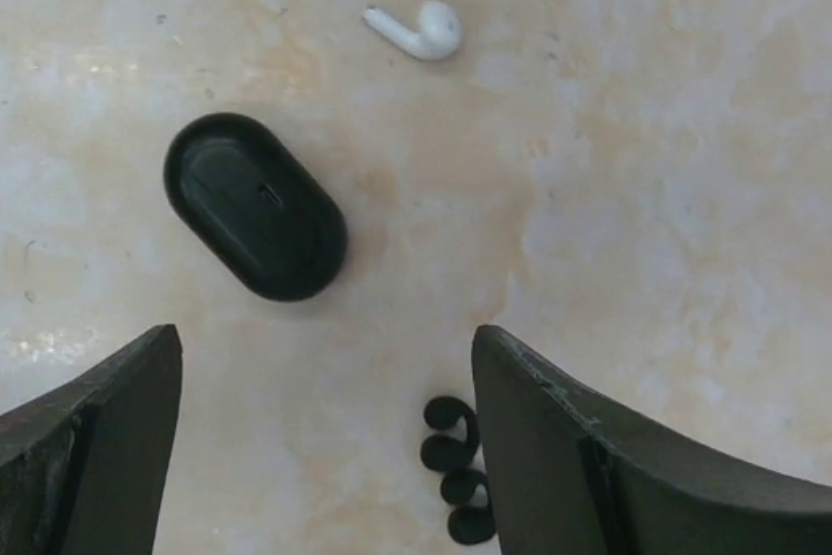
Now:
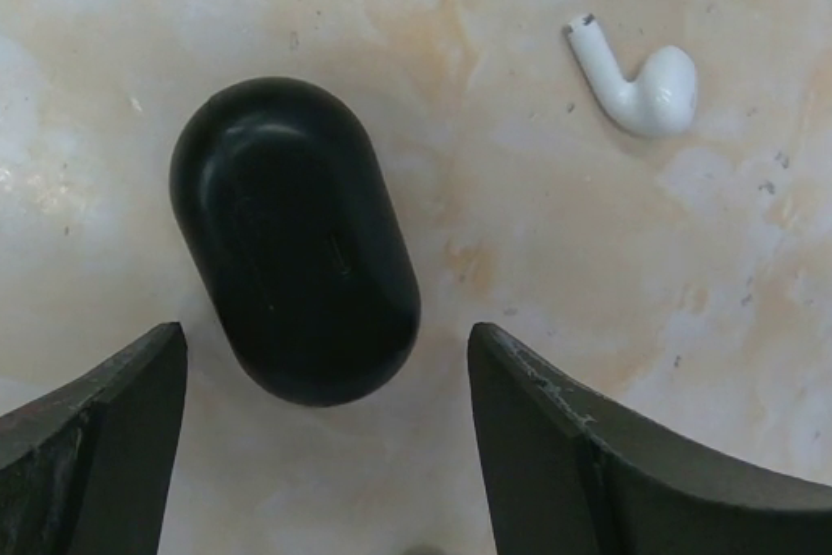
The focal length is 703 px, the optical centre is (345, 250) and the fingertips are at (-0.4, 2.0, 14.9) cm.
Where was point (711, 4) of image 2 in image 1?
out of view
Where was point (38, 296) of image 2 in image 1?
[125, 301]
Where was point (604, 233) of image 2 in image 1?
[453, 129]
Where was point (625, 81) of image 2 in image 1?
[412, 32]
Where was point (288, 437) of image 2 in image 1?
[309, 339]
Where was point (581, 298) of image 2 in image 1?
[460, 177]
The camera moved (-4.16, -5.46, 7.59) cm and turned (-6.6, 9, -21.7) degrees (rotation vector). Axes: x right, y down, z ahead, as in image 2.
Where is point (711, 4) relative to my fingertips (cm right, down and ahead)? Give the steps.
Same point in image 1: out of view, so can't triangulate
Depth ≈ 14.8 cm
Right of the camera ≈ 7.8 cm
Down from the camera ≈ -5.3 cm
Offset = (right, down, depth) − fingertips = (7.8, -5.3, 14.8) − (-0.4, 2.0, 14.9) = (8.2, -7.3, -0.1) cm
Between the fingers? no
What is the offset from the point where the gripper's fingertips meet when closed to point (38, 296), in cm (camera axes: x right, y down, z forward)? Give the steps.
Same point in image 1: (125, 301)
Lens distortion: small
Without the rotation = (125, 301) rotated by (6.6, -9, 21.7) degrees = (9, 110)
Shift in y = 110 − 296 = -186 px
Pixels from centre = 110 − 250 = -140 px
Depth = (focal length × move down − pixels from centre × move ahead) / shift = (703 × (-5.46) − (-140) × 7.59) / (-186) = (-3838.38 − (-1062.6)) / (-186) = -2775.78 / (-186) = 14.9 cm
Right of the camera = (x − centre x) × depth / focal length = (38 − 345) × 14.9 / 703 = -6.5 cm
Down from the camera = (y − centre y) × depth / focal length = (296 − 250) × 14.9 / 703 = 1.0 cm
Offset = (right, down, depth) − fingertips = (-6.5, 1.0, 14.9) − (-0.4, 2.0, 14.9) = (-6.1, -1.0, 0.0) cm
Between the fingers? no
